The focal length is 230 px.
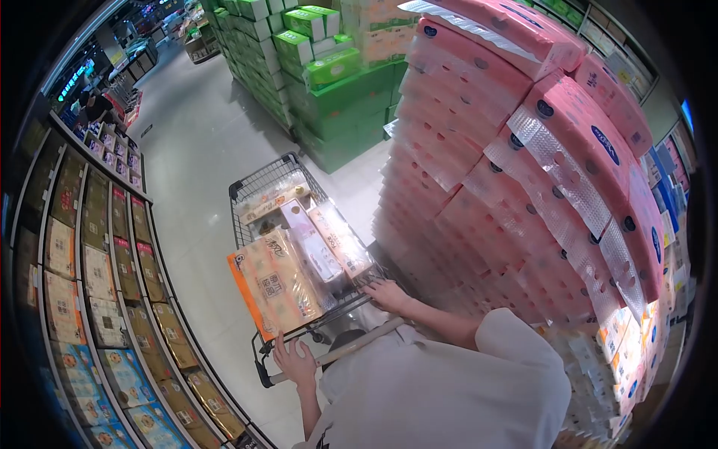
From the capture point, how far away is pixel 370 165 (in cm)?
176.3

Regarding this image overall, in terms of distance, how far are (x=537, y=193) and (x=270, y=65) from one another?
1503 millimetres

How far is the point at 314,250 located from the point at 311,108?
99.7 cm

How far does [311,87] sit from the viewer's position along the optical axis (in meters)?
1.050

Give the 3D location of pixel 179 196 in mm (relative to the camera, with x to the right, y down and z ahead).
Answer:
(-1794, -315, 1851)

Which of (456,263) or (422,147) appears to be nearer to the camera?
(422,147)

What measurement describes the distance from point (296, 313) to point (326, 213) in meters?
0.355

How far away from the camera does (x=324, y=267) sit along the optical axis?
0.718 meters

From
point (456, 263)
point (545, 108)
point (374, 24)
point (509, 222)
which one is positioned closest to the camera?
point (545, 108)

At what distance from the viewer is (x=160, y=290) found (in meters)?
1.277

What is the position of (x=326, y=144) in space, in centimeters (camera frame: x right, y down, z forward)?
(-19.6, -58.0, 153.8)

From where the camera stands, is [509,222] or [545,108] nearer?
[545,108]

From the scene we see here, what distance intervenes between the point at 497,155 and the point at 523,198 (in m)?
0.135

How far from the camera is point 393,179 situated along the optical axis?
779mm

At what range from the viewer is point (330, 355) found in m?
0.550

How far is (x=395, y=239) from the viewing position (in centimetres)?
109.9

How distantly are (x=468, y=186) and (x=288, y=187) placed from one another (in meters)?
0.646

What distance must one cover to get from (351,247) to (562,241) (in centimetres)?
60.7

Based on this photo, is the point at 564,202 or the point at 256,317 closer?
the point at 564,202

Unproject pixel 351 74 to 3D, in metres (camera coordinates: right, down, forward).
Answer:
(-0.019, -0.903, 1.145)

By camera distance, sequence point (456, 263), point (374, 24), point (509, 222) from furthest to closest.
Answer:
point (374, 24), point (456, 263), point (509, 222)

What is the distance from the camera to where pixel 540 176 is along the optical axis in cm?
31.0

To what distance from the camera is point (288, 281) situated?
0.621 m
